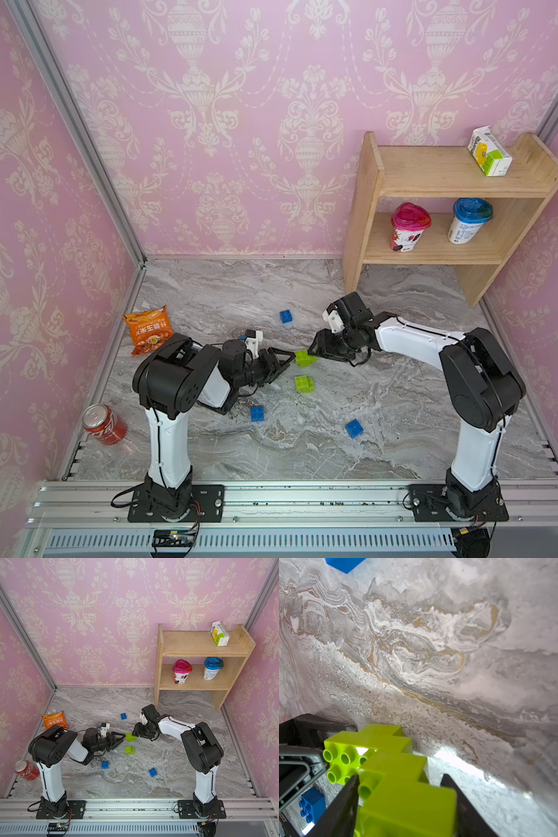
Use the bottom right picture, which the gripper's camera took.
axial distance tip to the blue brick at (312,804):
3 in.
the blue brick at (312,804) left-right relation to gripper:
Left.
